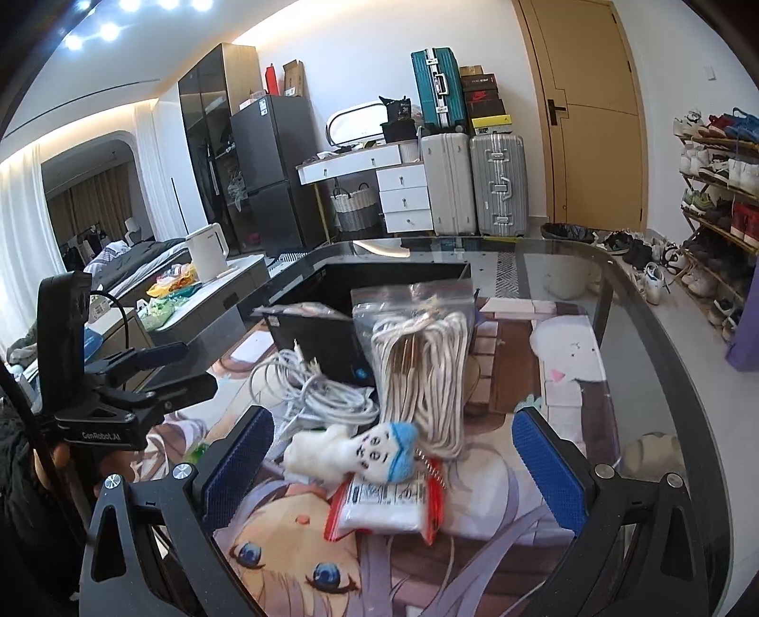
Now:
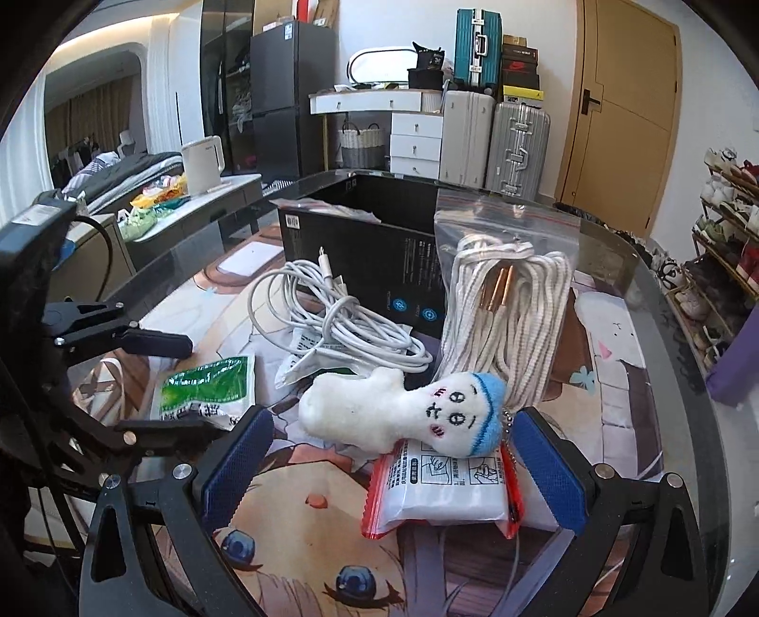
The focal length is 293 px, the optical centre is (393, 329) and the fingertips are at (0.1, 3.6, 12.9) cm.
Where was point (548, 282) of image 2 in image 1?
[445, 342]
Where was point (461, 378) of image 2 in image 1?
[381, 427]
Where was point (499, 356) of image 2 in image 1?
[419, 405]
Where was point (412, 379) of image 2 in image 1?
[361, 429]
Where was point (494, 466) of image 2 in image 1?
[416, 490]
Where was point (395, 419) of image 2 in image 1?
[338, 459]
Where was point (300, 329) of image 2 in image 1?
[292, 401]
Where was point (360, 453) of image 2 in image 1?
[330, 485]
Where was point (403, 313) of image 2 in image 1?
[364, 379]
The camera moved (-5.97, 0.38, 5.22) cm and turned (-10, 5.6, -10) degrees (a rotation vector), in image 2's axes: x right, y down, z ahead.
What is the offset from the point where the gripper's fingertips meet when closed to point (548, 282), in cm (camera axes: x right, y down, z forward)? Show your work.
Match in image 1: (445, 342)
Lens distortion: too large to triangulate
Depth ≈ 12.5 cm
Right of the camera ≈ 7.4 cm
Down from the camera ≈ -2.3 cm
Offset = (right, down, depth) − fingertips = (7.4, -2.3, 12.5) − (0.1, 3.6, 12.9) = (7.3, -5.9, -0.4) cm
Is that point where the fingertips would close? no
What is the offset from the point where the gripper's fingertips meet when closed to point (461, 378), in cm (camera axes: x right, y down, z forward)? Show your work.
Match in image 1: (381, 427)
Lens distortion: small
With the camera's turn undone = (381, 427) rotated by (10, -5.6, 10) degrees = (341, 368)
Disparity in x = 341 − 461 = -120 px
Pixels from centre = 341 − 393 = -52 px
Depth = (focal length × move right − pixels from centre × move ahead) ÷ disparity = (293 × (-5.97) − (-52) × 5.22) ÷ (-120) = (-1749.21 − (-271.44)) ÷ (-120) = -1477.77 ÷ (-120) = 12.3 cm
Right of the camera = (x − centre x) × depth ÷ focal length = (461 − 393) × 12.3 ÷ 293 = 2.9 cm
Down from the camera = (y − centre y) × depth ÷ focal length = (378 − 329) × 12.3 ÷ 293 = 2.1 cm
Offset = (right, down, depth) − fingertips = (2.9, 2.1, 12.3) − (0.1, 3.6, 12.9) = (2.8, -1.5, -0.6) cm
Is that point where the fingertips would close? maybe
